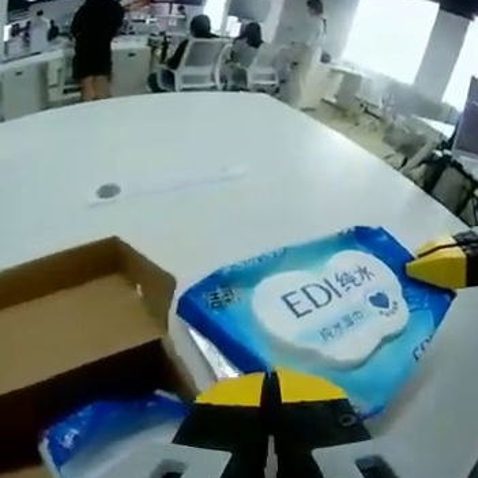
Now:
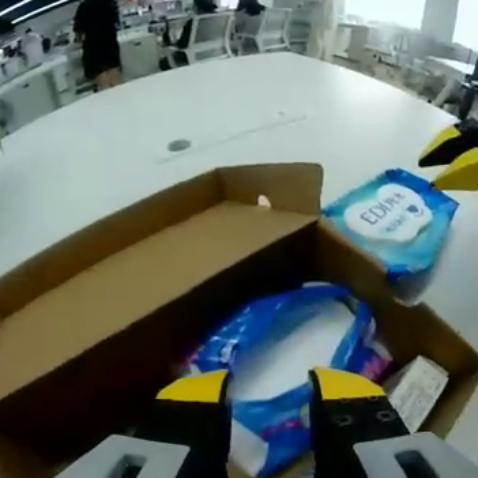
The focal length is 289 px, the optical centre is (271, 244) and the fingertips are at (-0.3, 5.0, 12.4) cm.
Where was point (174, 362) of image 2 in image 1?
[38, 430]
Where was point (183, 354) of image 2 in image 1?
[43, 426]
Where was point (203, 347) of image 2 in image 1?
[53, 429]
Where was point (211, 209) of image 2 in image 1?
[103, 278]
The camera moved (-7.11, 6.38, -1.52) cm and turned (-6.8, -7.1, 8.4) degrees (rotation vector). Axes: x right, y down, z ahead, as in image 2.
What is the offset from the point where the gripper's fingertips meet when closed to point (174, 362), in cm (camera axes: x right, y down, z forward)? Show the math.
Same point in image 1: (38, 430)
Lens distortion: too large to triangulate
Depth by eye ~ 18.0 cm
Right of the camera ~ -6.7 cm
Down from the camera ~ 8.2 cm
Offset = (right, down, depth) - fingertips = (-6.7, 8.2, 18.0) - (-0.3, 5.0, 12.4) = (-6.4, 3.2, 5.6) cm
Would the fingertips close on that exact spot? no
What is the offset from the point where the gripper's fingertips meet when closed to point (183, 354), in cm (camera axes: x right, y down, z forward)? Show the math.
Same point in image 1: (43, 426)
Lens distortion: too large to triangulate
Depth by eye ~ 17.9 cm
Right of the camera ~ -6.0 cm
Down from the camera ~ 7.5 cm
Offset = (right, down, depth) - fingertips = (-6.0, 7.5, 17.9) - (-0.3, 5.0, 12.4) = (-5.7, 2.5, 5.5) cm
Would the fingertips close on that exact spot? no
